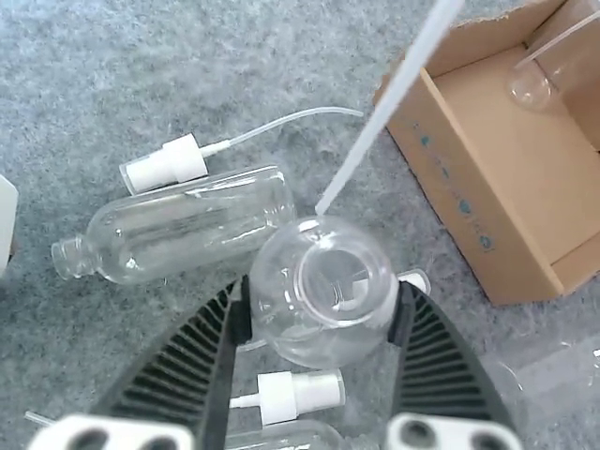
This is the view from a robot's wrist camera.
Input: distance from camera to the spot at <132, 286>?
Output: I'd say 0.222m.
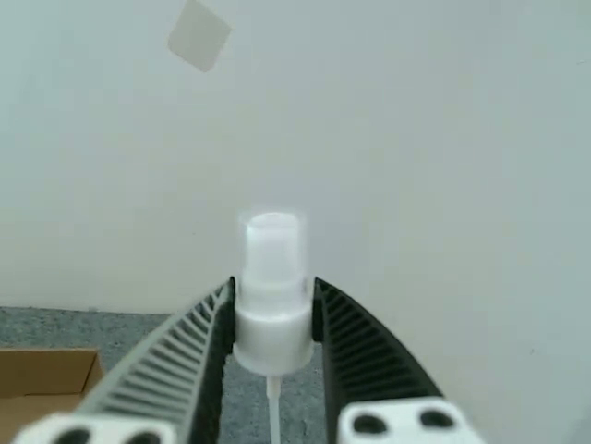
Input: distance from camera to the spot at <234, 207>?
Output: I'd say 0.564m.
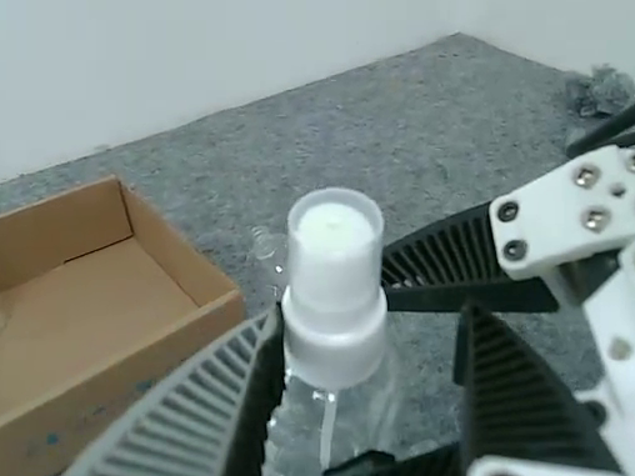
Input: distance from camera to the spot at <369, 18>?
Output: I'd say 0.672m.
